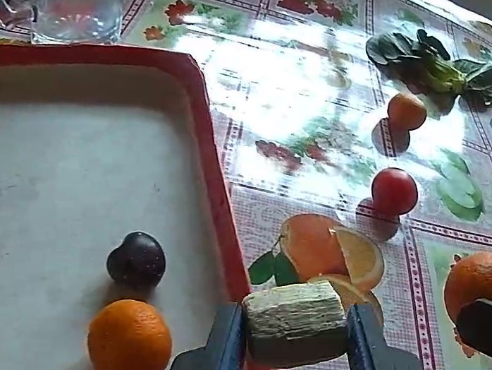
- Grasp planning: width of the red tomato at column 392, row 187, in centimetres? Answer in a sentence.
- From the image, the width of the red tomato at column 392, row 187 is estimated at 3.1 cm.
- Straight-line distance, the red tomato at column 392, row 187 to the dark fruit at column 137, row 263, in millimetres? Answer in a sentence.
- The distance of the red tomato at column 392, row 187 from the dark fruit at column 137, row 263 is about 170 mm.
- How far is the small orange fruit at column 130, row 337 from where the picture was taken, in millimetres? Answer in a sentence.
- The small orange fruit at column 130, row 337 lies at roughly 151 mm from the camera.
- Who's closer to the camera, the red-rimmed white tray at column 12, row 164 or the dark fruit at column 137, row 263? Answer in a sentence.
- Looking at the red-rimmed white tray at column 12, row 164 and the dark fruit at column 137, row 263, the camera sits closer to the dark fruit.
